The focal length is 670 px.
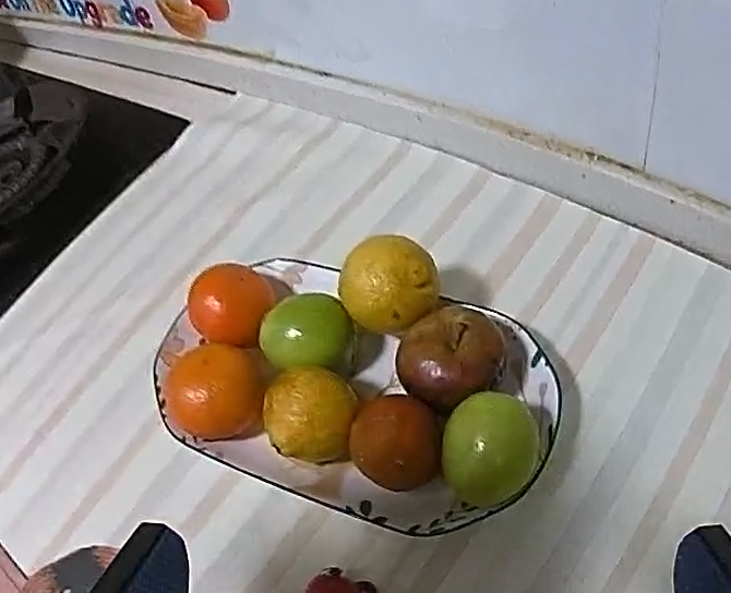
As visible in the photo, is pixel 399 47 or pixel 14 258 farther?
pixel 14 258

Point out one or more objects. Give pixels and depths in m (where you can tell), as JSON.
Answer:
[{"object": "yellow lemon", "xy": [388, 281], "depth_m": 0.399}, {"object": "patterned oval plate", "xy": [548, 409]}, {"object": "dark red apple", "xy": [451, 355], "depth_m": 0.377}]

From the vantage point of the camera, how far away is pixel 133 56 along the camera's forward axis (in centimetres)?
77.1

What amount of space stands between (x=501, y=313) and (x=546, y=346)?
1.60 inches

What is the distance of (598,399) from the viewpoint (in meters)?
0.408

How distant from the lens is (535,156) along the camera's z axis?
1.652ft

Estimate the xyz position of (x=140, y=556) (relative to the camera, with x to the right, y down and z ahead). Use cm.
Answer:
(-3.7, 4.1, 9.8)

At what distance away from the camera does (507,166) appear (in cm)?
53.0

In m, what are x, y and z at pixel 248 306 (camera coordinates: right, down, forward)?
(-0.077, 0.006, 0.439)

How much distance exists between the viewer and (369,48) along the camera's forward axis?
1.790ft

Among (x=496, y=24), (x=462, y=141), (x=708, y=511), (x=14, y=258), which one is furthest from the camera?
(x=14, y=258)

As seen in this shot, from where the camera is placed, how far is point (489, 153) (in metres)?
0.533

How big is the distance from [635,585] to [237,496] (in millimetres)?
251

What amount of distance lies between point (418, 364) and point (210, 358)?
130 mm

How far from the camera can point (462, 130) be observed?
534 millimetres

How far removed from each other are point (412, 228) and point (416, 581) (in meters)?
0.270

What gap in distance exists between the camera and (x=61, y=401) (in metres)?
0.493

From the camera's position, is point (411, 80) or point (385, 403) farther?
point (411, 80)
